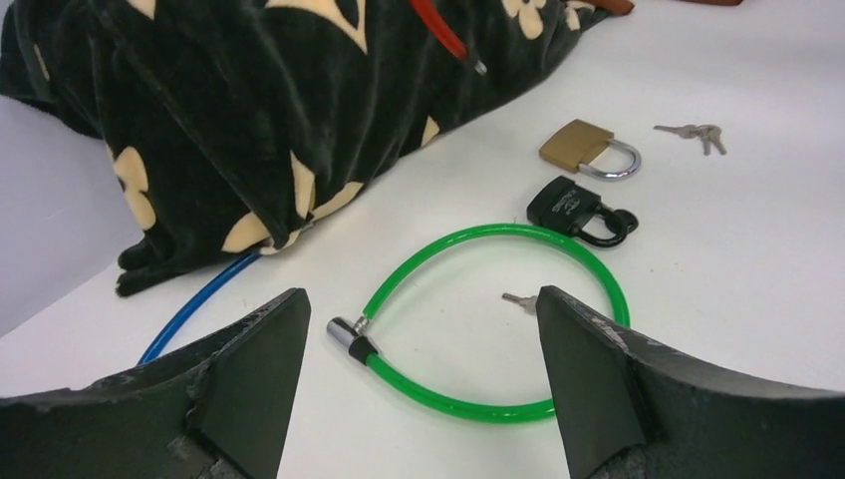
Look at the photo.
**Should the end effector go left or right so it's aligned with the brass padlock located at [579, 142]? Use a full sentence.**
Horizontally, the brass padlock located at [579, 142] is offset from the gripper to the right.

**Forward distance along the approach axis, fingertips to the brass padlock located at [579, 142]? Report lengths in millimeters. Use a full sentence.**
To be level with the brass padlock located at [579, 142], the gripper must still advance 303 millimeters.

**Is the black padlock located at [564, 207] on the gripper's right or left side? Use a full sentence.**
To bring the tool in line with the black padlock located at [564, 207], nudge it right.

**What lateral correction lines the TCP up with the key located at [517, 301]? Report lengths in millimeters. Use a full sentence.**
The TCP must translate sideways to align with the key located at [517, 301], by 81 millimeters to the right.

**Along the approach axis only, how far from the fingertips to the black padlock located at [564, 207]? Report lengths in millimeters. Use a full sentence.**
Depth-wise, along the approach, the black padlock located at [564, 207] lies in front of the fingers by 201 millimeters.

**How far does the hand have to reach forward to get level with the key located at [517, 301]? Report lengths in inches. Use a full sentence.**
Along the tool axis, the key located at [517, 301] sits beyond the tool tip by 4.7 inches.

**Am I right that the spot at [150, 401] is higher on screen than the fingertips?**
No.

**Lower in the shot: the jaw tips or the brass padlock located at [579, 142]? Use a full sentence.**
The jaw tips are lower in the shot.

